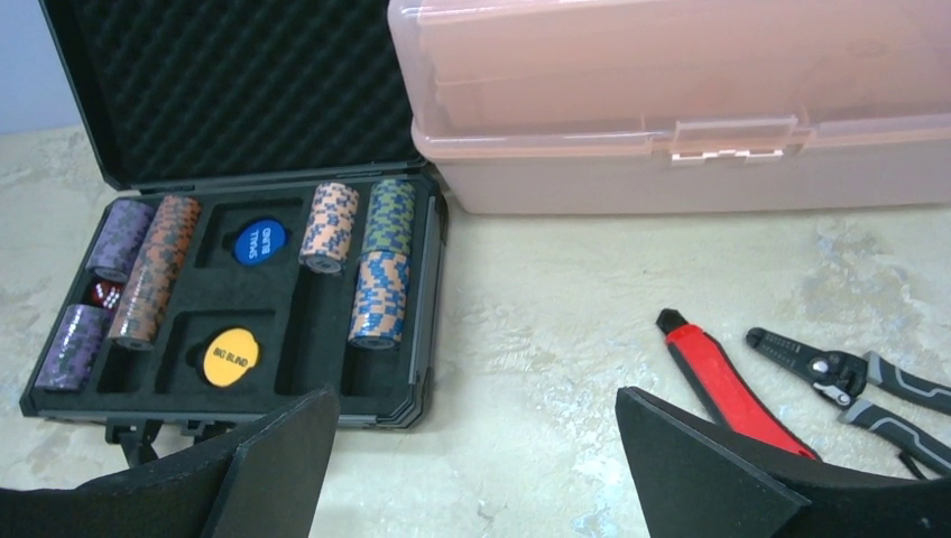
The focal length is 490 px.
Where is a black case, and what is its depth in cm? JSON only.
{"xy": [242, 100], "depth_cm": 43.8}
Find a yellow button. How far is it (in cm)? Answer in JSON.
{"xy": [229, 355], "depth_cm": 39.7}
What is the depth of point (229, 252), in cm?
43.8
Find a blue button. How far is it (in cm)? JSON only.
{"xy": [262, 238], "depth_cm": 44.3}
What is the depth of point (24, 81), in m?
0.562
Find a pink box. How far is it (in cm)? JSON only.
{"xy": [602, 105], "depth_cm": 31.0}
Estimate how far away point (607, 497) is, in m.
0.339
